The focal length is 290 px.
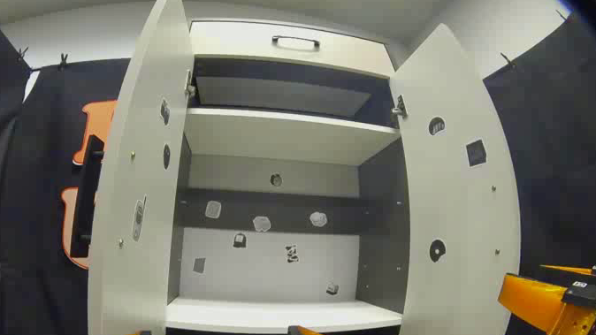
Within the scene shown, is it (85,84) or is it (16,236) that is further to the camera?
(85,84)

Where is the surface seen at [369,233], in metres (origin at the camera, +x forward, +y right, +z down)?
(0.724, 0.197, 0.191)

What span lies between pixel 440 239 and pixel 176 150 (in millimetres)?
480

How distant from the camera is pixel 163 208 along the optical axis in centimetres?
37.4

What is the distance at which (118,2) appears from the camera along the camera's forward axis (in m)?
1.62

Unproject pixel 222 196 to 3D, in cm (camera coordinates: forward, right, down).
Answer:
(74.0, -20.3, 8.9)

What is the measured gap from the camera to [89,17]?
1.41 m

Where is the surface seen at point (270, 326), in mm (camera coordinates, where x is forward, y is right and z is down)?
(394, -30, 292)

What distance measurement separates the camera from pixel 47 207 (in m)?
0.72

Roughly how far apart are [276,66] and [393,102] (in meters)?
0.29

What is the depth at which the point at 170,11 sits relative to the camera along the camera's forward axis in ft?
1.11

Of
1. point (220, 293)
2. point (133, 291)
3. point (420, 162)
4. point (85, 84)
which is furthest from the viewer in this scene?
point (85, 84)

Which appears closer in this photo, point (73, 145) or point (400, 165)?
point (400, 165)

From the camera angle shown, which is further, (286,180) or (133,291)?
(286,180)

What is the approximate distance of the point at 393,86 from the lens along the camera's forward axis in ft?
2.04

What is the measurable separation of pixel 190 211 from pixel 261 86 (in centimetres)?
42.7

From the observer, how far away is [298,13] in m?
2.06

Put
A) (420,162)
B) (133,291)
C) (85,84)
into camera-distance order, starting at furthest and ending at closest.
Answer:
(85,84), (420,162), (133,291)

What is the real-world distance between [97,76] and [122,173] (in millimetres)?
1126

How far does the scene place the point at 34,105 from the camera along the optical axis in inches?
31.29

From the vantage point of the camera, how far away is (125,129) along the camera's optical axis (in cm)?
22.5

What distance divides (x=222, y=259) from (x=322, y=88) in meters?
0.58

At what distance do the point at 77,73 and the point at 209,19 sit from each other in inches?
32.04
